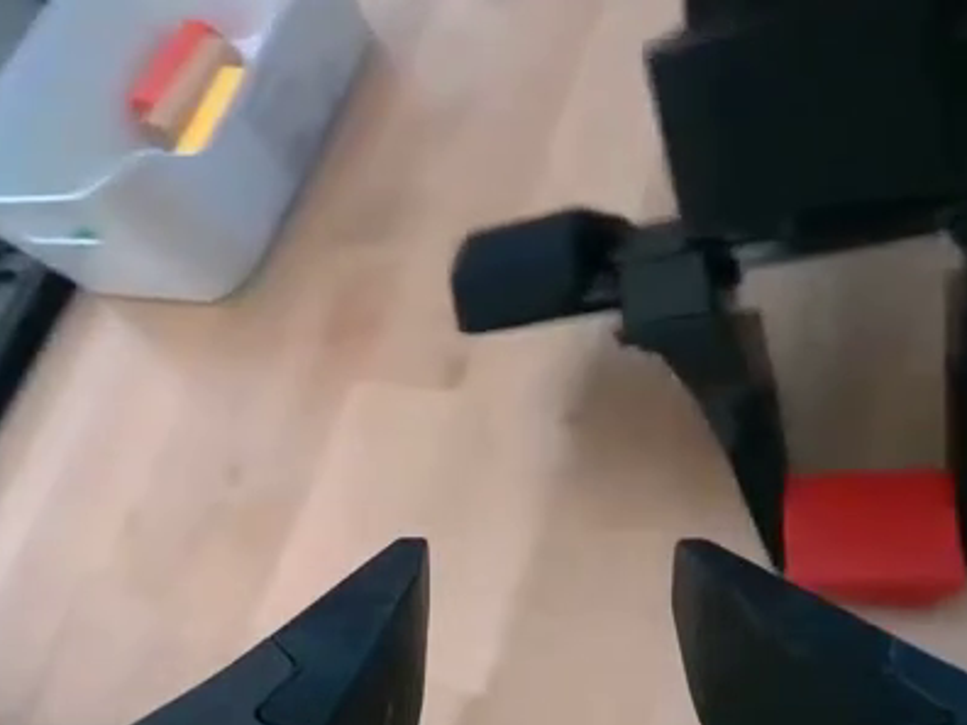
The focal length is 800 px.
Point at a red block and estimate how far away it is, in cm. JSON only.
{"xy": [872, 530], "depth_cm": 19.0}
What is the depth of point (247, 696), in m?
0.064
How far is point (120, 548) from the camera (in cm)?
32.3
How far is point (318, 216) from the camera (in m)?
0.366
